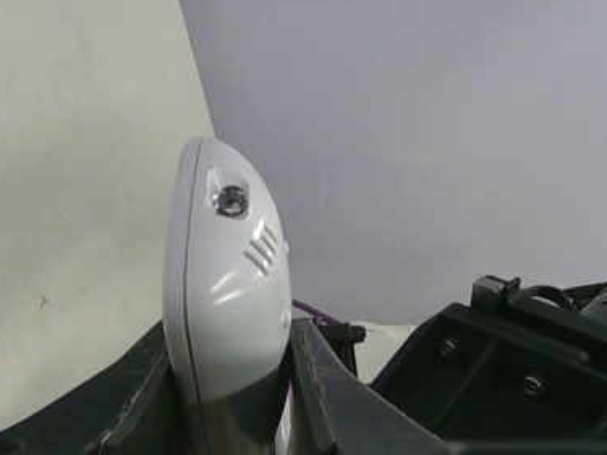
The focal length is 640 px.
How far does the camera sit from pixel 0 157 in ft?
1.164

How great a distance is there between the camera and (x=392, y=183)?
0.782m

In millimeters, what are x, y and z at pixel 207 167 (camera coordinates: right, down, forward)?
(-17, -10, 110)

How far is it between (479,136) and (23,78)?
0.521 m

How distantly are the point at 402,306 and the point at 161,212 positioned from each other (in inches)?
15.40

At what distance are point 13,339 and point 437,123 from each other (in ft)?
1.801

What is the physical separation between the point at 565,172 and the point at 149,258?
492mm

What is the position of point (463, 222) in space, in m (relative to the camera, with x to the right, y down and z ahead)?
(0.193, -0.005, 0.787)

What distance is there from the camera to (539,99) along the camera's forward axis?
728 millimetres

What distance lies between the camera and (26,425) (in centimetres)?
8.1

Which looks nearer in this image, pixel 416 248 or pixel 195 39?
pixel 195 39

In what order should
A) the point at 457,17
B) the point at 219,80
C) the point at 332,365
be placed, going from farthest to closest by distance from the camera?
the point at 219,80 → the point at 457,17 → the point at 332,365

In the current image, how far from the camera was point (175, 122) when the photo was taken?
2.103 feet

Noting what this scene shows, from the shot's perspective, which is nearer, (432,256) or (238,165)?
(238,165)

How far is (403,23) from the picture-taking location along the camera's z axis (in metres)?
0.719

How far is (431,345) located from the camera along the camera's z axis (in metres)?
0.218

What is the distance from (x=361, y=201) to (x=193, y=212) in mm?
698

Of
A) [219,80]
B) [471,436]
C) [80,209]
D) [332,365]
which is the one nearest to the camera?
[332,365]

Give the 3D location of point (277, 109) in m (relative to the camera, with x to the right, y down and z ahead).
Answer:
(-0.032, -0.141, 0.768)

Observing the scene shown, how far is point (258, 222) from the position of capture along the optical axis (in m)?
0.108

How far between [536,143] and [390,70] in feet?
0.608

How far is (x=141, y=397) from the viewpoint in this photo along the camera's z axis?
0.092 m

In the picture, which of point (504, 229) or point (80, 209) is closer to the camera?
point (80, 209)
